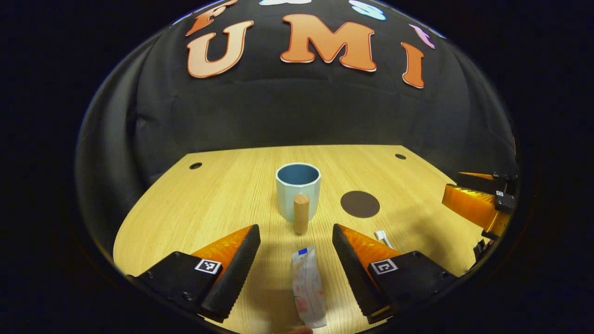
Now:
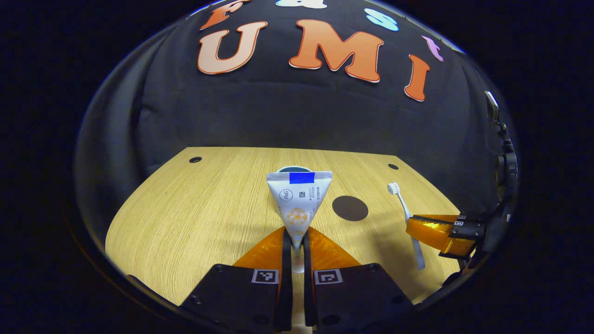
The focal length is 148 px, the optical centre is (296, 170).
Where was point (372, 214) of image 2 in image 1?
[384, 208]
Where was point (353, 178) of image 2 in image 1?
[361, 172]
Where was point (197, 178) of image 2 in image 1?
[198, 184]
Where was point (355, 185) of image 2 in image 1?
[363, 179]
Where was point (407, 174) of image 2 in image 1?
[416, 163]
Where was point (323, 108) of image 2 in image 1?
[321, 102]
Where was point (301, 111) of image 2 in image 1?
[299, 106]
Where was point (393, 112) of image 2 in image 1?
[394, 101]
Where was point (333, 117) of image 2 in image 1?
[333, 110]
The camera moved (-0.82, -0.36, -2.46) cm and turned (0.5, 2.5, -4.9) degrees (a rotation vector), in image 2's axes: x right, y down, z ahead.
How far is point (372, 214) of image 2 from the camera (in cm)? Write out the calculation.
In image 1: (384, 208)
Lens distortion: too large to triangulate
Depth ≈ 31.8 cm
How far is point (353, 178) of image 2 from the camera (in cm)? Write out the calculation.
In image 1: (361, 172)
Lens distortion: small
With the camera's turn undone = (361, 172) rotated by (-0.5, -2.5, 4.9) degrees = (353, 178)
Disparity in x = 353 - 353 = 0 px, too small to triangulate
Depth ≈ 45.7 cm
